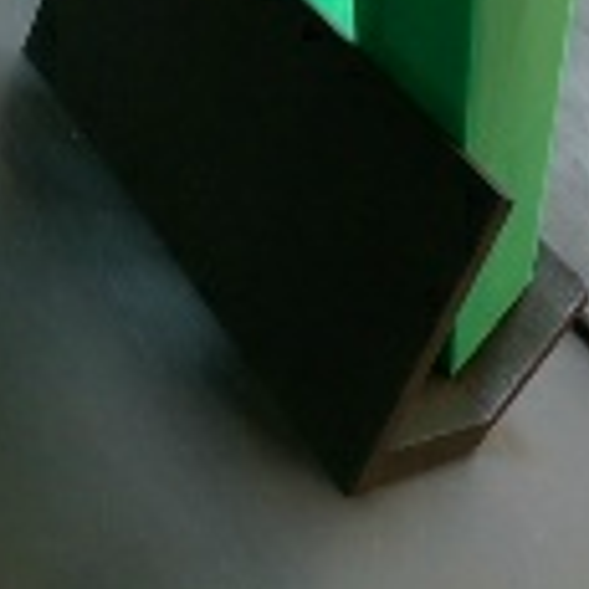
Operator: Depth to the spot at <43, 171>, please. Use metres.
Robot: 0.166
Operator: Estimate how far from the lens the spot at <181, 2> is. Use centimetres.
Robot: 17.2
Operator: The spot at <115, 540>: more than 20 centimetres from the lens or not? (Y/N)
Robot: N
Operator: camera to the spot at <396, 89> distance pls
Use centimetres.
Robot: 14.2
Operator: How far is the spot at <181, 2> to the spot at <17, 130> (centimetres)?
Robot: 3.9
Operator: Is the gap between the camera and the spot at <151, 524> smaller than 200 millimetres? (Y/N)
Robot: Y
